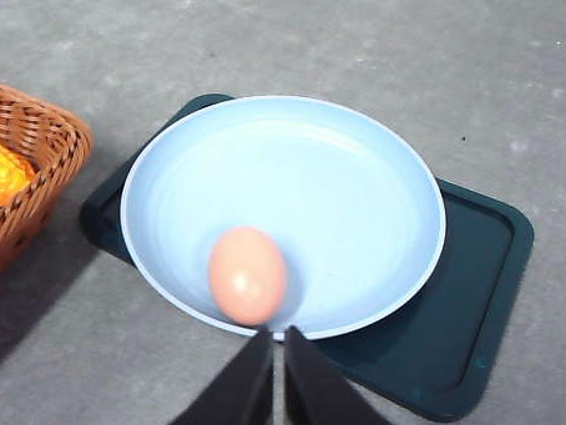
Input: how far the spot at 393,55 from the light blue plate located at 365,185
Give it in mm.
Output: 178
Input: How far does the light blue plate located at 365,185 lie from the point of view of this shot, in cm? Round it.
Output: 39
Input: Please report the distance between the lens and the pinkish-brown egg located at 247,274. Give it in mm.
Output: 297
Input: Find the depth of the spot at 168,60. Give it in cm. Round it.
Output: 49
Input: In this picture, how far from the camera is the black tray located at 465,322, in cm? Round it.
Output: 33
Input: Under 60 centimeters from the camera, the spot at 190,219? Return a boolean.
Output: true
